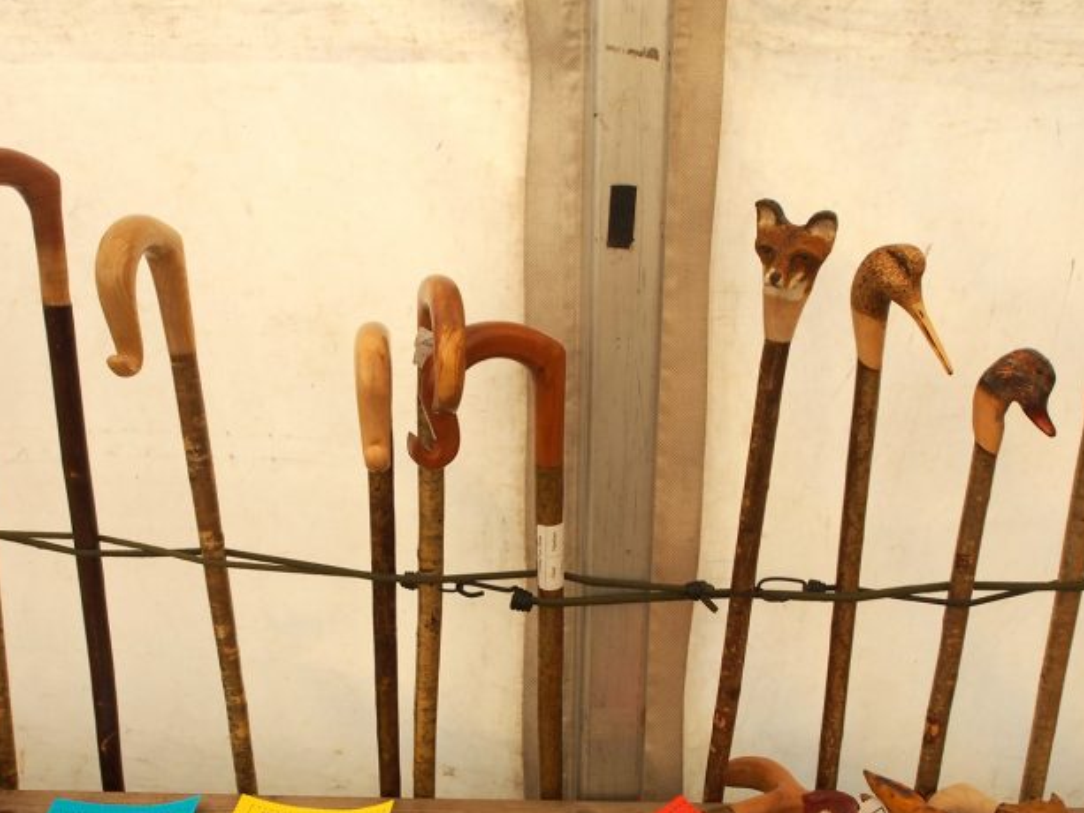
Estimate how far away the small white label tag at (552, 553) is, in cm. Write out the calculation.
Edges: (550, 525), (551, 591)
Physical size ≈ 8.9 cm
Size in pixels = sqrt((551 - 550)^2 + (591 - 525)^2) = 66 px
Focal length ≈ 1180 px
Distance from the camera = focal length * physical size / size in pixels = 1180 * 8.9 / 66 = 159.1 cm
